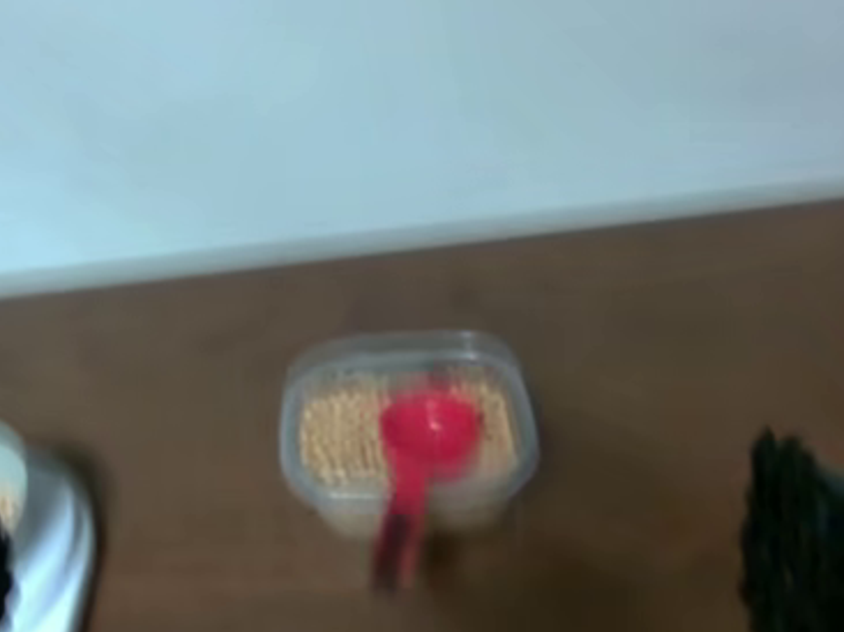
Taken left-right from the claw, the red scoop is located 0.048 metres to the right.
The remaining forward travel before the fingers are even with the red scoop is 0.330 metres.
